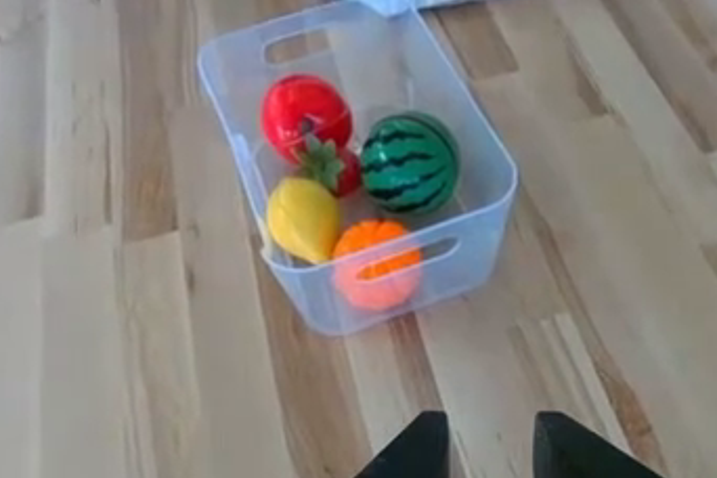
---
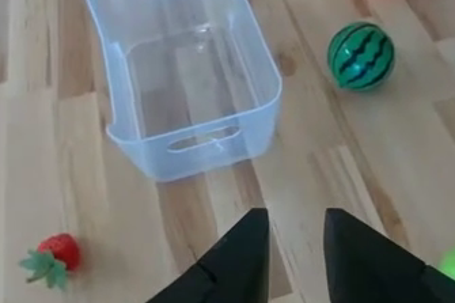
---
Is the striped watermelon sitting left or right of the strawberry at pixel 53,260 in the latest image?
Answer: Right.
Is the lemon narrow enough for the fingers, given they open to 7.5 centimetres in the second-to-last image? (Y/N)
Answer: Y.
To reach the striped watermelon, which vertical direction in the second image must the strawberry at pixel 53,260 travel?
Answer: Up.
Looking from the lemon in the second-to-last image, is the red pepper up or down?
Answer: Up.
